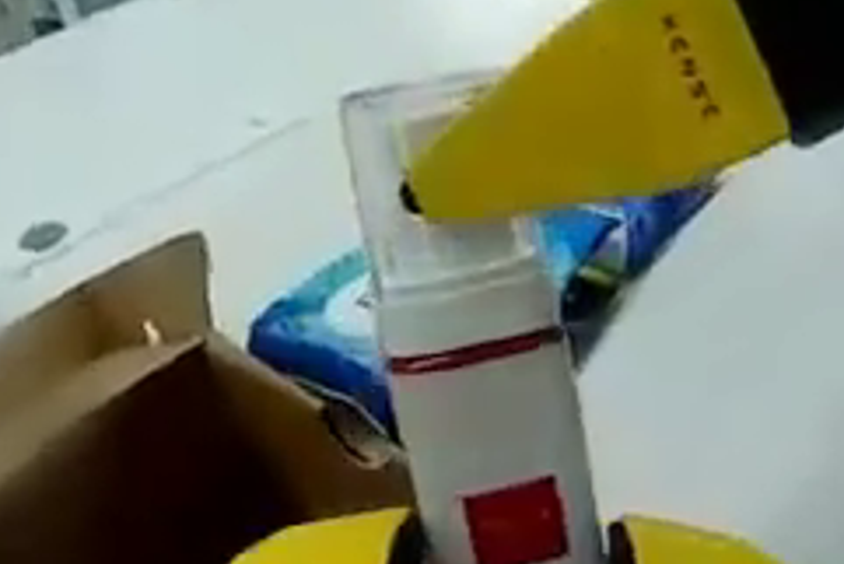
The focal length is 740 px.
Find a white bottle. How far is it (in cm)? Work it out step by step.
Location: (492, 474)
Opposite edges: (397, 427), (575, 391)
Apparent size = √((575 − 397)² + (427 − 391)²) = 182 px
Physical size ≈ 2.6 cm
Depth = focal length × physical size ÷ apparent size = 740 × 2.6 ÷ 182 = 10.6 cm
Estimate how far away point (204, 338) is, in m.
0.238
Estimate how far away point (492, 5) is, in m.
0.903
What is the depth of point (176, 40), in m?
0.837
